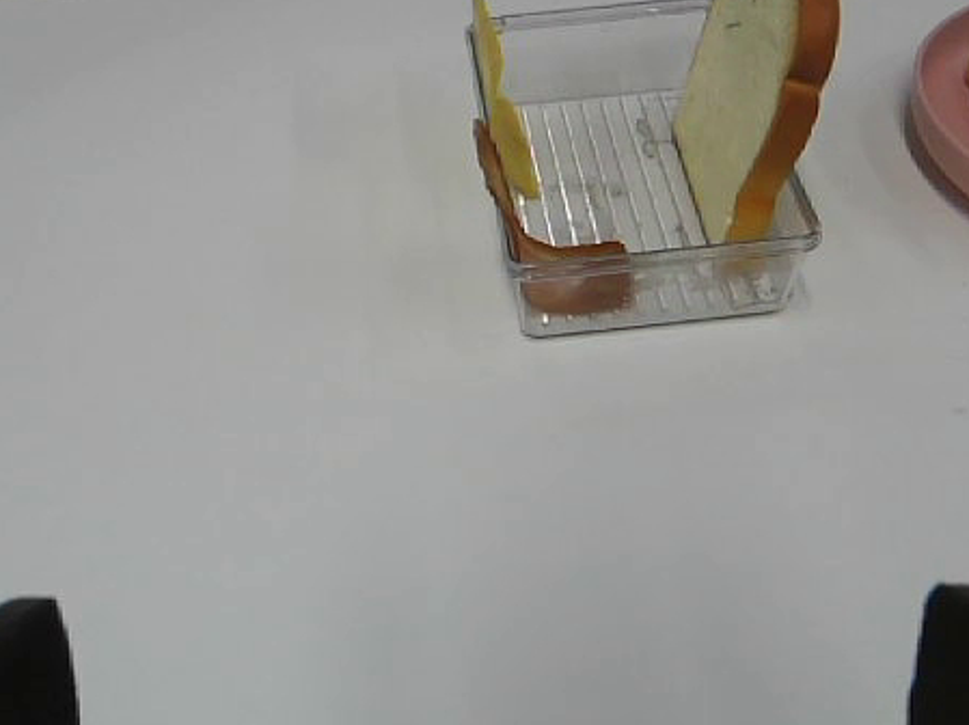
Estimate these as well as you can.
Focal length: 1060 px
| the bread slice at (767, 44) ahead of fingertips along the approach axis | 14.3 in |
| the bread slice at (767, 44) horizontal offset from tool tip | Right by 4.7 in |
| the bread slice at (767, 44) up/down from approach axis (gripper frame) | Up by 1.9 in |
